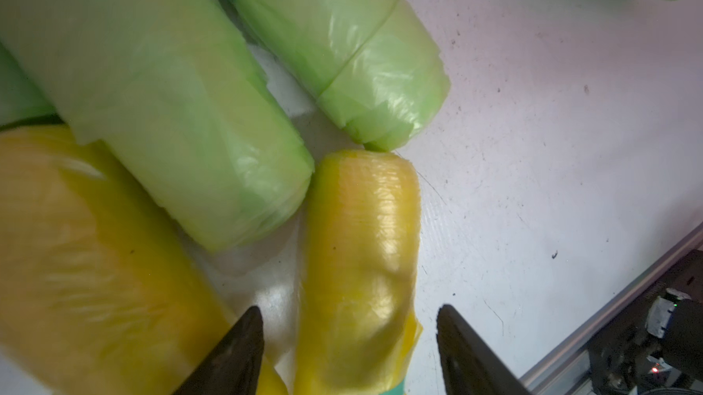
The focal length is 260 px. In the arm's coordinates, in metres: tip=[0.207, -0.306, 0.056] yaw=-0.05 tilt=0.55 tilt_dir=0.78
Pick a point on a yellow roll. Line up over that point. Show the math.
Yellow roll: at (360, 329)
Where the gripper would land: (347, 322)
Gap right in the image ≈ 0.005 m
Gap up in the image ≈ -0.003 m
Image right, in the arm's axes = (cos(yaw), sin(yaw)) = (cos(-0.05), sin(-0.05)) = (0.999, -0.050)
Image up, in the arm's axes = (-sin(yaw), cos(yaw)) = (0.050, 0.999)
Move = gap right · image right + gap up · image up = 0.005 · (0.999, -0.050) + (-0.003) · (0.050, 0.999) = (0.005, -0.003) m
New position = tip + move = (0.207, -0.306) + (0.005, -0.003) = (0.212, -0.309) m
Length of the move = √(0.005² + (-0.003)²) = 0.006 m
Lined up already (within 0.02 m)? 0.006 < 0.02, so yes
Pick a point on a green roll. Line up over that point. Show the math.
Green roll: at (320, 4)
Where the gripper would land: (347, 322)
Gap right in the image ≈ -0.009 m
Gap up in the image ≈ 0.101 m
Image right, in the arm's axes = (cos(yaw), sin(yaw)) = (cos(-0.05), sin(-0.05)) = (0.999, -0.050)
Image up, in the arm's axes = (-sin(yaw), cos(yaw)) = (0.050, 0.999)
Move = gap right · image right + gap up · image up = -0.009 · (0.999, -0.050) + 0.101 · (0.050, 0.999) = (-0.004, 0.101) m
New position = tip + move = (0.207, -0.306) + (-0.004, 0.101) = (0.203, -0.205) m
Length of the move = √((-0.004)² + 0.101²) = 0.101 m
Lined up already (within 0.02 m)? 0.101 ≥ 0.02, so no
